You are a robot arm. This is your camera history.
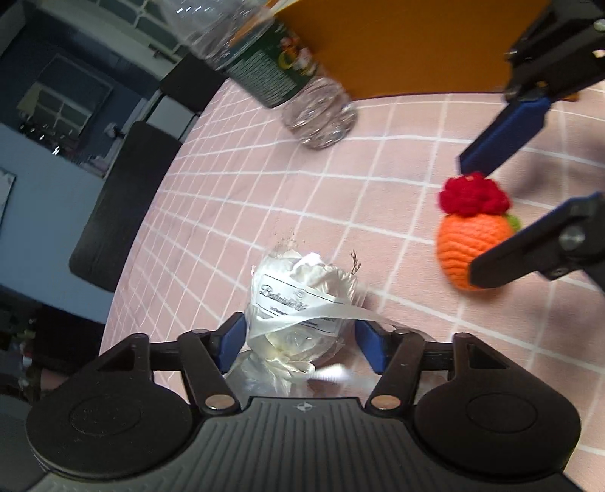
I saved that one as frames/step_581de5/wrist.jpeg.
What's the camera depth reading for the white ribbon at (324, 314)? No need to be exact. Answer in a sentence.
The camera sees the white ribbon at (324, 314) at a depth of 110 millimeters.

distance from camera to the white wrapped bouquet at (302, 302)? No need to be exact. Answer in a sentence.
The estimated depth of the white wrapped bouquet at (302, 302) from the camera is 122 millimeters.

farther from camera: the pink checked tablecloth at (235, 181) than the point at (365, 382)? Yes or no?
yes

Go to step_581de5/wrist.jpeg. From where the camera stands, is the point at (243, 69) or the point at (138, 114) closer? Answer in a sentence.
Checking the point at (243, 69) against the point at (138, 114), the one with less depth is the point at (243, 69).

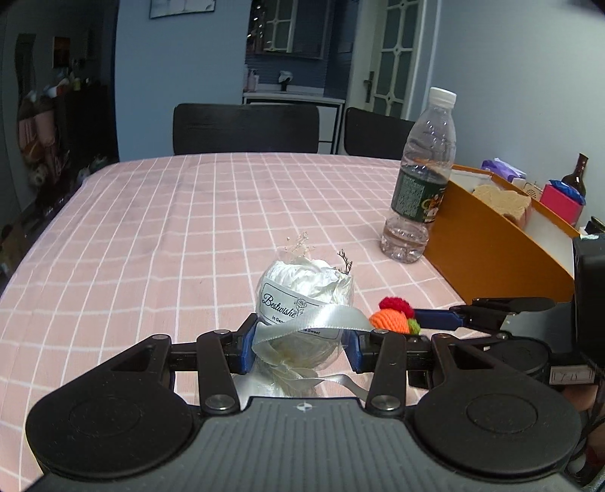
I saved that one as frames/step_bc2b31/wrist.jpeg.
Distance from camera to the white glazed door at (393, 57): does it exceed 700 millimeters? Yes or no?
yes

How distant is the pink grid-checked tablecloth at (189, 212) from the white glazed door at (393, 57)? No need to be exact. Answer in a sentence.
Going straight from the white glazed door at (393, 57) to the pink grid-checked tablecloth at (189, 212) covers 1744 millimeters.

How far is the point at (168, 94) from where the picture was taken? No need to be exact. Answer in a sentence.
The distance from the camera to the point at (168, 94) is 1520 millimeters.

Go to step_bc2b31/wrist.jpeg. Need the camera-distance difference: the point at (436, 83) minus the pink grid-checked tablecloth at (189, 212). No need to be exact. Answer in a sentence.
The point at (436, 83) sits deeper in the scene than the pink grid-checked tablecloth at (189, 212), by 647 millimeters.

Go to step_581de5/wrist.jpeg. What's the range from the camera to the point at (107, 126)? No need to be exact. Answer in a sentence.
The point at (107, 126) lies at roughly 1688 millimeters from the camera.

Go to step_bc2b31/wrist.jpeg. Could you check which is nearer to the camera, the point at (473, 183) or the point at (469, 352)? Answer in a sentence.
Between the point at (473, 183) and the point at (469, 352), the one that comes first in depth is the point at (469, 352).

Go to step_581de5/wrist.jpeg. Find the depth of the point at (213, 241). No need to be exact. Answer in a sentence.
The z-distance from the camera to the point at (213, 241) is 280 millimeters.

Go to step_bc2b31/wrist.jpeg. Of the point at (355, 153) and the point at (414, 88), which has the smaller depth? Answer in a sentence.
Of the point at (355, 153) and the point at (414, 88), the camera is closer to the point at (355, 153).

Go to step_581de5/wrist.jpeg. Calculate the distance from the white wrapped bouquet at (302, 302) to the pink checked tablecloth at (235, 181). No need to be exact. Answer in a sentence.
The direct distance between the white wrapped bouquet at (302, 302) and the pink checked tablecloth at (235, 181) works out to 215 millimeters.

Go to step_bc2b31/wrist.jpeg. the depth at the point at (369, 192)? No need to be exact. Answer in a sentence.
Measured from the camera, the point at (369, 192) is 538 millimeters away.

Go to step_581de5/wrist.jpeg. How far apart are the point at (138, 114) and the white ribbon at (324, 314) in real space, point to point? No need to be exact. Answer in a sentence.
The 3D distance between the point at (138, 114) and the white ribbon at (324, 314) comes to 2519 millimeters.

